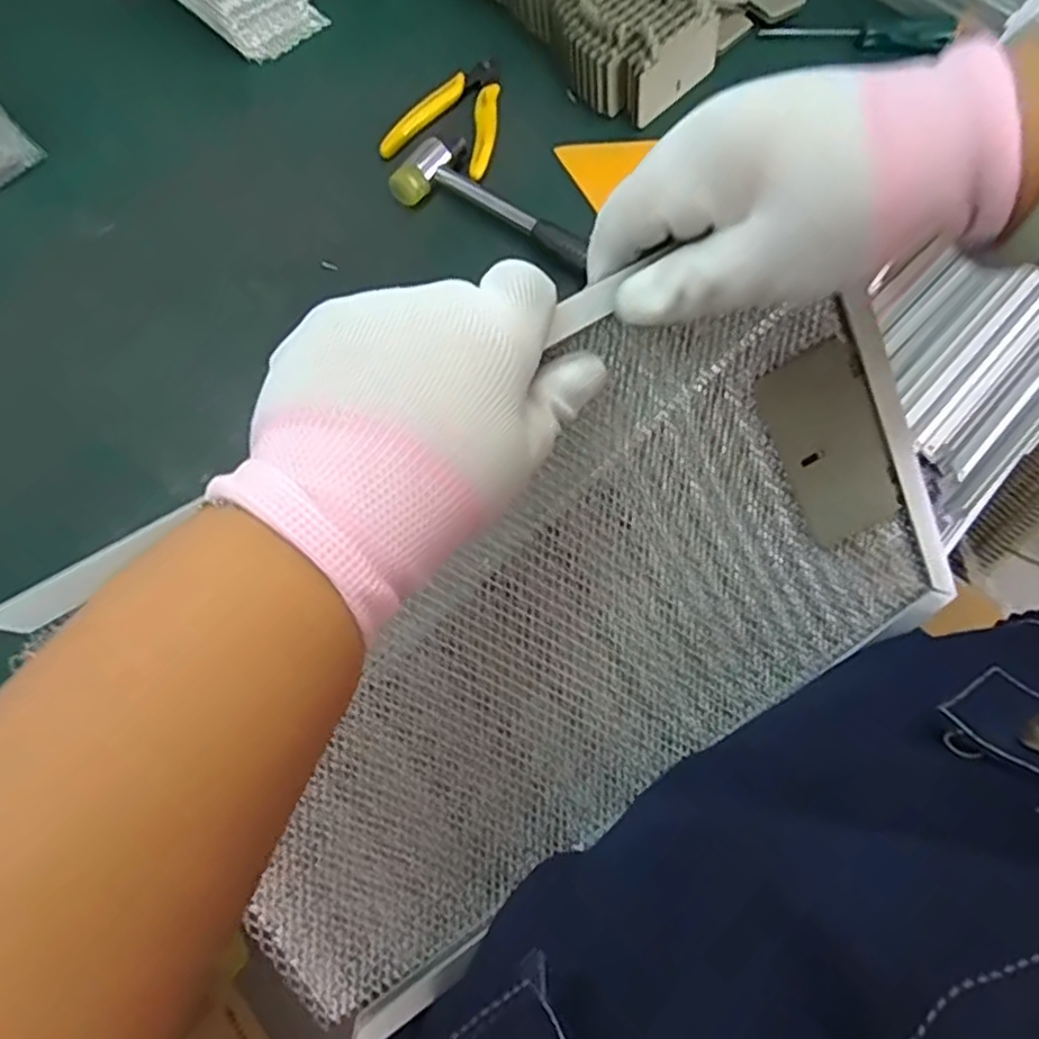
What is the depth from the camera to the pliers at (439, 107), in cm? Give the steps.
Edges: (381, 139), (497, 139)
Physical span across the view ≈ 8.5 cm
Span in the image = 497 - 381 = 116 px
Focal length ≈ 710 px
Distance = focal length × physical span / span in the image = 710 × 8.5 / 116 = 52.0 cm
